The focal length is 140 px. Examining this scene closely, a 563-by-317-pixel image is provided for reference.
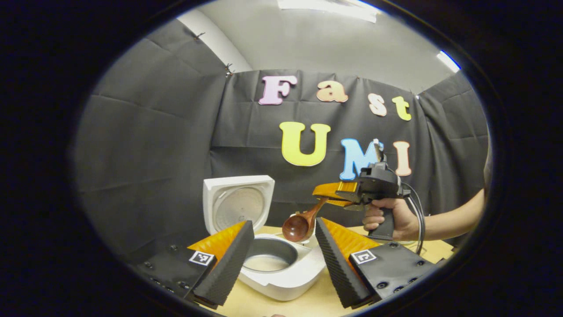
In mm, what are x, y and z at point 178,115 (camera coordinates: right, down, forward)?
(-622, -304, 631)

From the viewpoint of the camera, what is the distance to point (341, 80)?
0.959 m

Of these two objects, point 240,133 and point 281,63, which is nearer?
point 240,133

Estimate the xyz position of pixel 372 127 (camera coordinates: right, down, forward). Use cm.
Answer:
(70.0, -28.3, 89.1)

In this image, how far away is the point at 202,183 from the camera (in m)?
0.847

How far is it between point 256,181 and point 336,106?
0.902m

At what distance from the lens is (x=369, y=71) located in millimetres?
1768

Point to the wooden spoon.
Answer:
(302, 223)

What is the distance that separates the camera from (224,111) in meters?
1.009

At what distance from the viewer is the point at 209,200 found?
0.293m

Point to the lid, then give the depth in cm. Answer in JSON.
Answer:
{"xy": [237, 203], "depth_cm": 39.3}

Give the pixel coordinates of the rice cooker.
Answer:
(281,275)

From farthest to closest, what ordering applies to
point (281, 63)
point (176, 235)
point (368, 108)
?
point (281, 63), point (368, 108), point (176, 235)

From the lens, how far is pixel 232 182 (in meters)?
0.353

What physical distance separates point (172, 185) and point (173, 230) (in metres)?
0.315

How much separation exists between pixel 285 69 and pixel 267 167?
1000 millimetres

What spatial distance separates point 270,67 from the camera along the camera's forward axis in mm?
2334

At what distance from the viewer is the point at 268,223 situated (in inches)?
34.91

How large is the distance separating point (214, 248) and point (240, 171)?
897mm

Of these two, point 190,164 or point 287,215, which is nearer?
point 190,164
